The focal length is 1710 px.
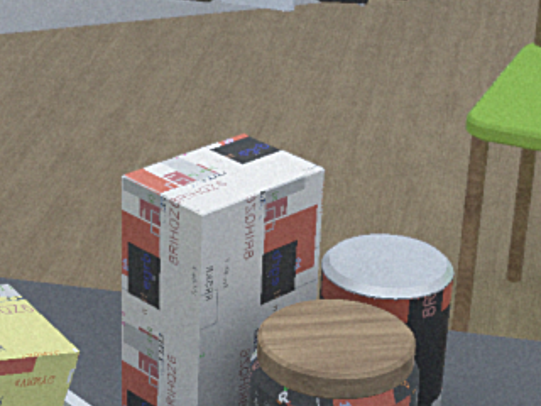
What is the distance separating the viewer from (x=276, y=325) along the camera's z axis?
875 millimetres

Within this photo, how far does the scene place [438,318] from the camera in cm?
94.5

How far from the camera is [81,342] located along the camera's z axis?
1078mm

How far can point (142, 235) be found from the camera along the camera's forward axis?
89.5 cm

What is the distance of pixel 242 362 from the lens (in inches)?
36.14

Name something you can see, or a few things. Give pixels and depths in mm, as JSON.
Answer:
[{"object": "box", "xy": [208, 291], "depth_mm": 878}]

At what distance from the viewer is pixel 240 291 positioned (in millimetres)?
897

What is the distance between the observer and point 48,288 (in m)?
1.141
